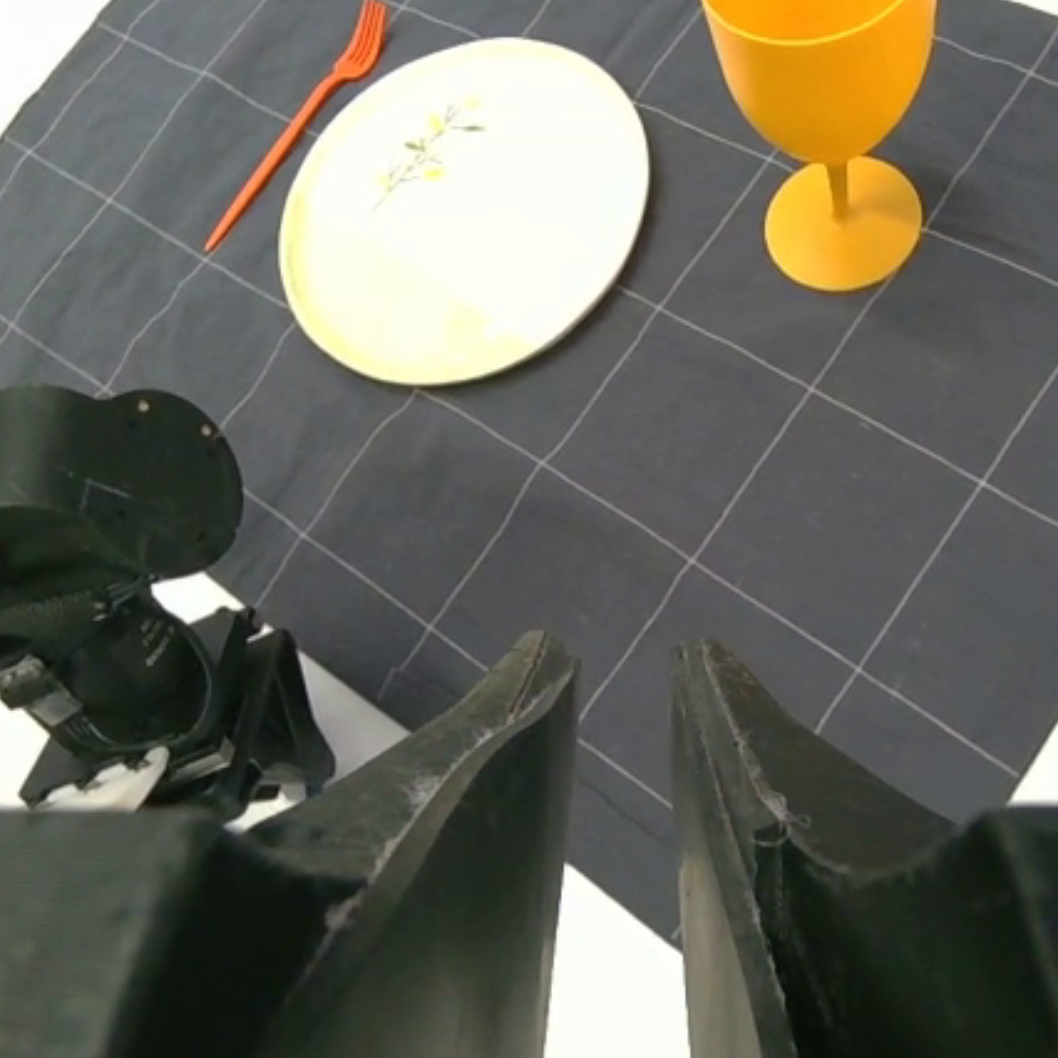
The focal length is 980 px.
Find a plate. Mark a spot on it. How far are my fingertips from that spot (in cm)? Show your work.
Where the fingertips would meet: at (620, 653), depth ≈ 14.9 cm
Plate: at (463, 214), depth ≈ 52.1 cm
Forward = object depth - fingertip depth = 52.1 - 14.9 = 37.2 cm
Right of the fingertips ≈ -9.1 cm
Down from the fingertips ≈ -18.8 cm
Total distance = √(forward² + right² + down²) = √(37.2² + (-9.1)² + (-18.8)²) = 42.7 cm
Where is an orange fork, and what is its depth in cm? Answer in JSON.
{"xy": [353, 65], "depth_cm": 57.6}
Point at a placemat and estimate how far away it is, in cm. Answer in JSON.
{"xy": [910, 490], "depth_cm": 42.7}
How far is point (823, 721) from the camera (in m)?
0.41
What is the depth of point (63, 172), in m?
0.61
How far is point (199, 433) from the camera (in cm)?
29.5
